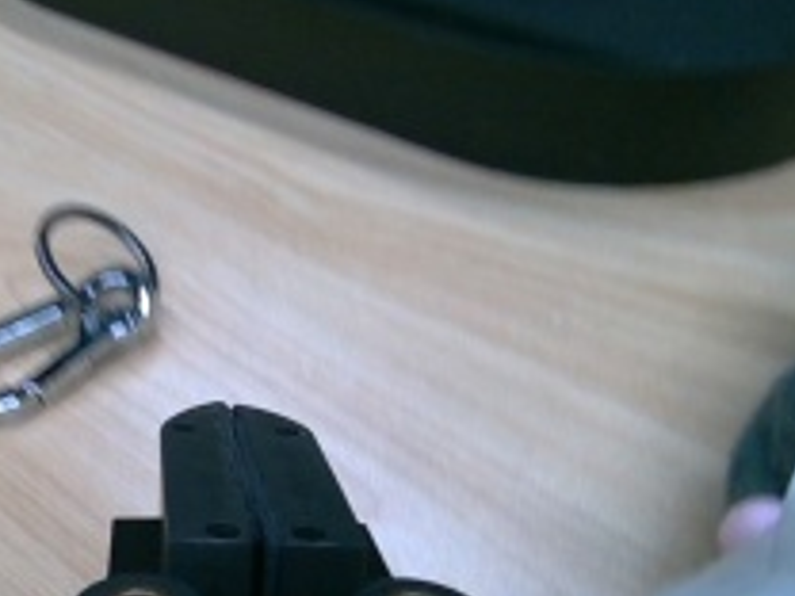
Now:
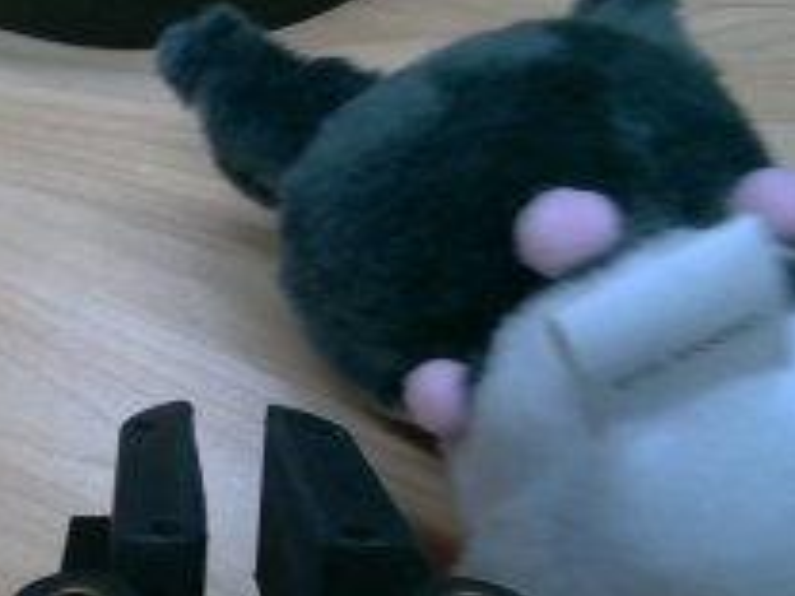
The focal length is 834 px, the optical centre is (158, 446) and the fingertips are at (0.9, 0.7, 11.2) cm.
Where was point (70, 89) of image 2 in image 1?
[483, 218]
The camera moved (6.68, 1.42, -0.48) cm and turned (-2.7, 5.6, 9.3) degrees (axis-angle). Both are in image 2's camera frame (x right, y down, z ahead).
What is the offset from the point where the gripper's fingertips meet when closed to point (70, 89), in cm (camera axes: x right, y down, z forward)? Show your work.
In image 1: (483, 218)
Lens distortion: small
With the camera's turn undone = (483, 218) rotated by (2.7, -5.6, -9.3) degrees = (354, 140)
Shift in x = 354 - 70 = 284 px
Pixels from centre = 354 - 158 = 196 px
Depth = (focal length * move right - pixels from centre * move ahead) / shift = (834 * 6.68 - 196 * (-0.48)) / 284 = (5571.12 - (-94.08)) / 284 = 5665.2 / 284 = 19.9 cm
Right of the camera = (x - centre x) * depth / focal length = (70 - 158) * 19.9 / 834 = -2.1 cm
Down from the camera = (y - centre y) * depth / focal length = (89 - 446) * 19.9 / 834 = -8.5 cm
From the fingertips = (right, down, depth) - fingertips = (-2.1, -8.5, 19.9) - (0.9, 0.7, 11.2) = (-3.0, -9.2, 8.7) cm
Would closing now pinch that exact spot? no
